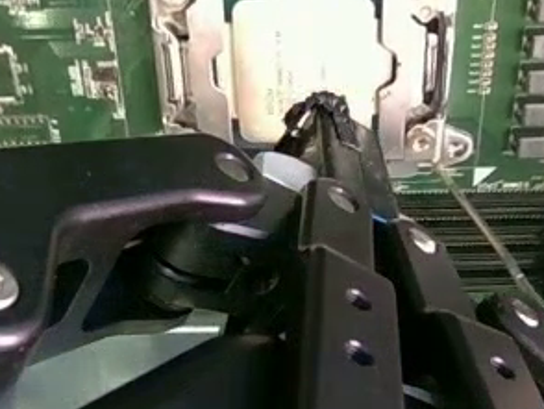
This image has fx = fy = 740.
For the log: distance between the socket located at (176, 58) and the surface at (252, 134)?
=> Best guess: 3.1 centimetres.
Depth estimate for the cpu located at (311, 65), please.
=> Close to 20.5 centimetres.
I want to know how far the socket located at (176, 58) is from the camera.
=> Looks like 20.7 centimetres.
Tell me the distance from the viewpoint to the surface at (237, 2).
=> Looks like 19.7 centimetres.
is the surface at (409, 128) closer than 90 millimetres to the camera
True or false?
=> False
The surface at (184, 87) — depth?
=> About 21.2 centimetres.
